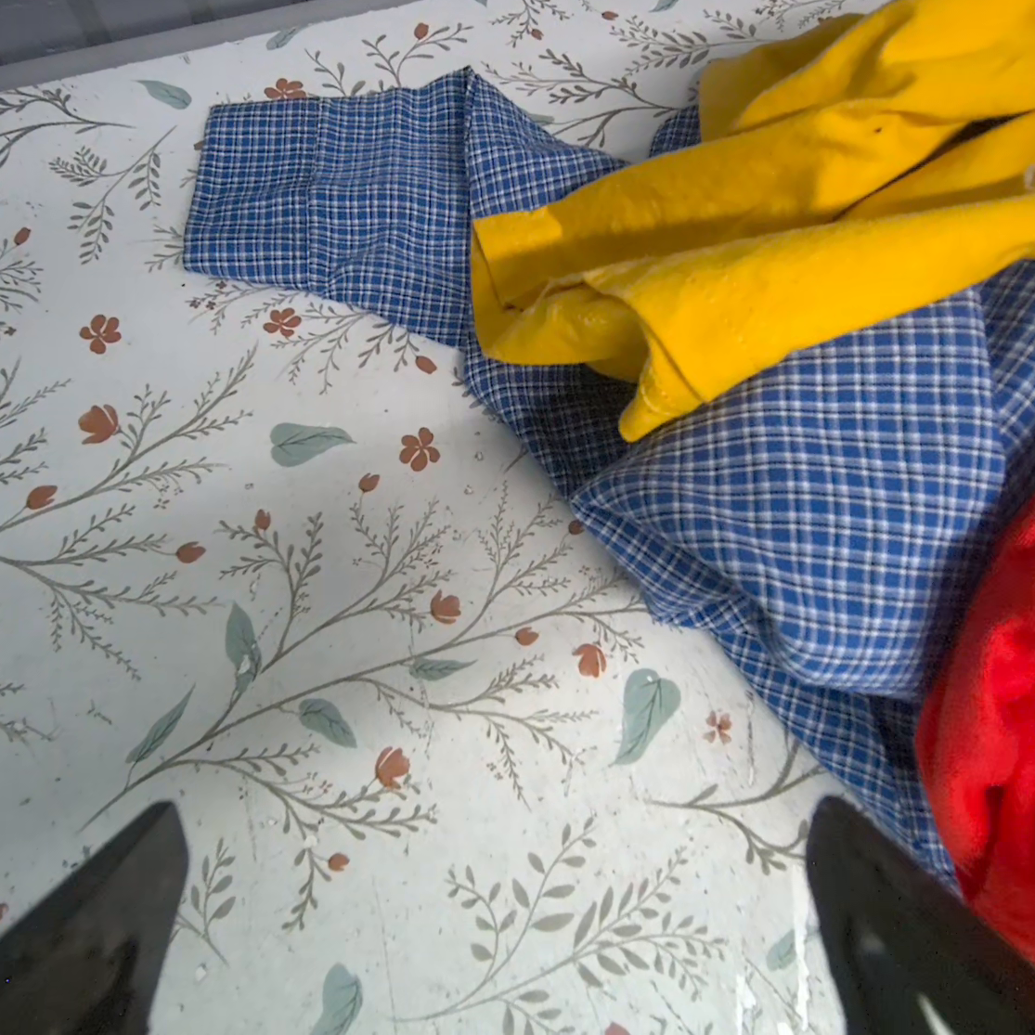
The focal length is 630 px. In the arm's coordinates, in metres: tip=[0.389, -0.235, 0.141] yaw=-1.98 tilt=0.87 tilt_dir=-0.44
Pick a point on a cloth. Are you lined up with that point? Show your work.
Cloth: at (756, 243)
Going straight down, the gripper lands at: (473, 797)
Error right in the picture ≈ 0.072 m
Error up in the picture ≈ 0.124 m
Picture right, in the arm's axes = (cos(yaw), sin(yaw)) = (cos(-1.98), sin(-1.98)) = (-0.398, -0.917)
Picture up, in the arm's axes = (-sin(yaw), cos(yaw)) = (0.917, -0.398)
Move = error right × picture right + error up × picture up = 0.072 × (-0.398, -0.917) + 0.124 × (0.917, -0.398) = (0.085, -0.115) m
New position = tip + move = (0.389, -0.235) + (0.085, -0.115) = (0.474, -0.350) m
Distance to move = √(0.085² + (-0.115)²) = 0.143 m
Lined up (within 0.02 m)? 0.143 ≥ 0.02, so no
